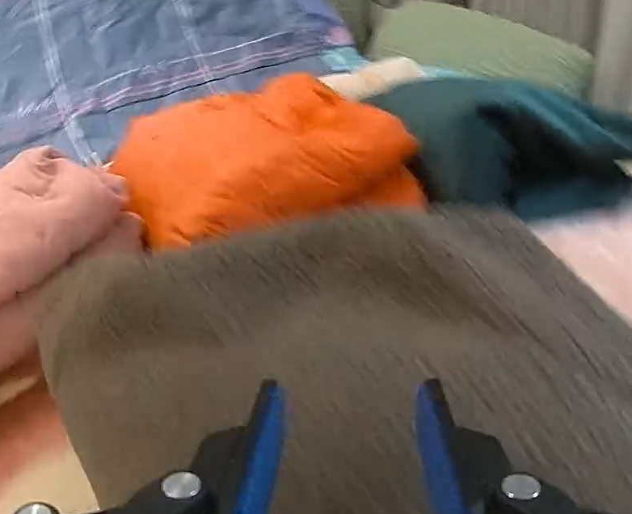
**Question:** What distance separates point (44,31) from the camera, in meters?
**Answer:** Maybe 0.860 m.

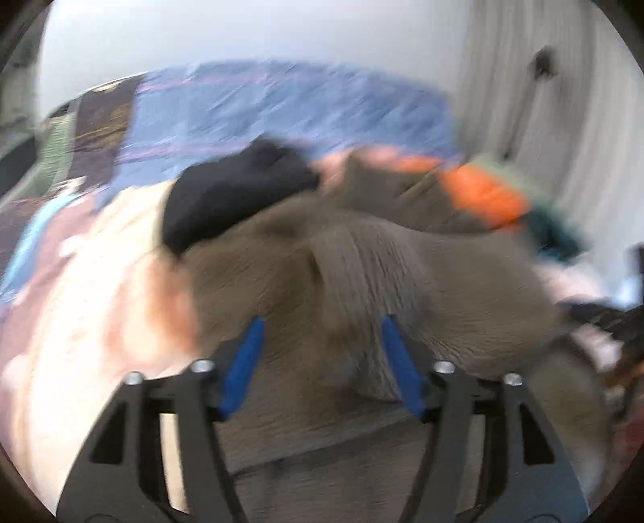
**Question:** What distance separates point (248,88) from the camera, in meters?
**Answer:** Maybe 0.804 m.

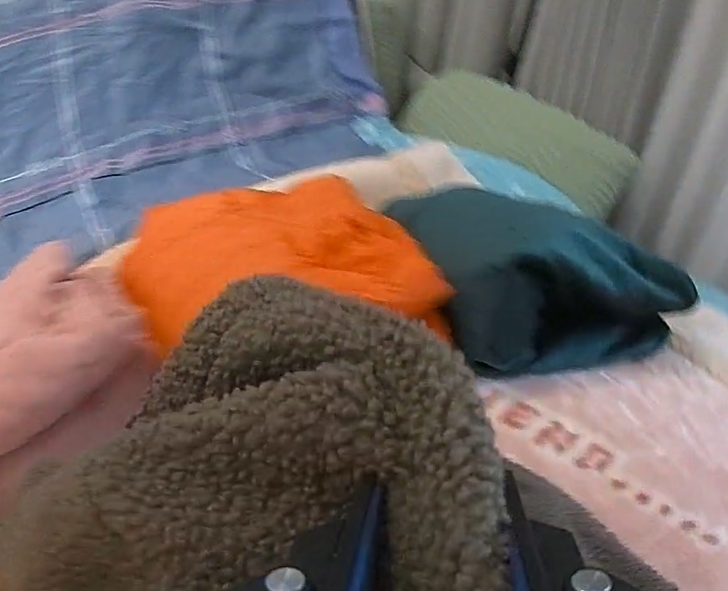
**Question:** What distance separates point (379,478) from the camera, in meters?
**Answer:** Maybe 0.107 m.

